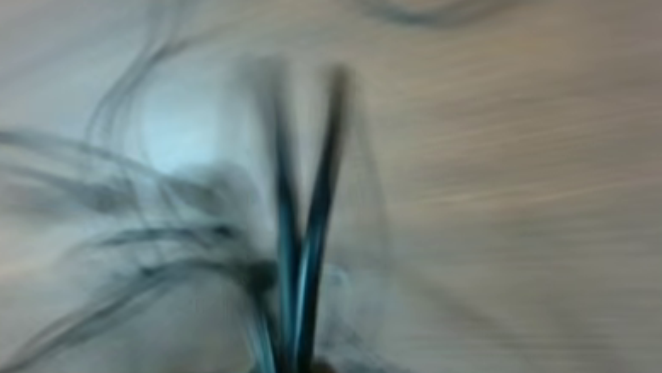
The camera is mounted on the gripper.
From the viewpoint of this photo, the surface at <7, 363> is 394 mm away.
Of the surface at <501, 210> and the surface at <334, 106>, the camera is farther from the surface at <334, 106>.
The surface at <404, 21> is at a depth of 294 mm.
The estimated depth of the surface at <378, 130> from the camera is 293 mm.
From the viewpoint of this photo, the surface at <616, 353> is 240 mm away.
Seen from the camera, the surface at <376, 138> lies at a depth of 293 mm.
